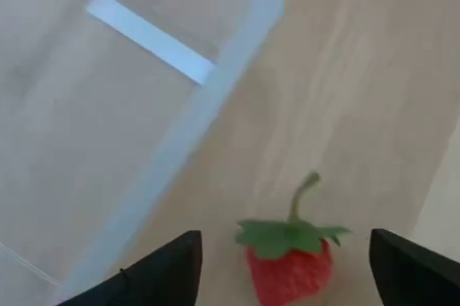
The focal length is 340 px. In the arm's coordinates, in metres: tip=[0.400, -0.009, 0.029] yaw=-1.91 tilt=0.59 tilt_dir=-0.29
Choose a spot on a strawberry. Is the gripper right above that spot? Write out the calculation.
Strawberry: pixel (288, 255)
Going straight down, the gripper lands at: (283, 244)
Offset right in the picture ≈ 0.001 m
Offset up in the picture ≈ -0.004 m
Picture right, in the arm's axes = (cos(yaw), sin(yaw)) = (cos(-1.91), sin(-1.91)) = (-0.333, -0.943)
Picture up, in the arm's axes = (-sin(yaw), cos(yaw)) = (0.943, -0.333)
Move = offset right × picture right + offset up × picture up = 0.001 × (-0.333, -0.943) + (-0.004) × (0.943, -0.333) = (-0.004, 0.000) m
New position = tip + move = (0.400, -0.009) + (-0.004, 0.000) = (0.396, -0.009) m
Distance to move = √((-0.004)² + 0.000²) = 0.004 m
Lined up (within 0.02 m)? 0.004 < 0.02, so yes
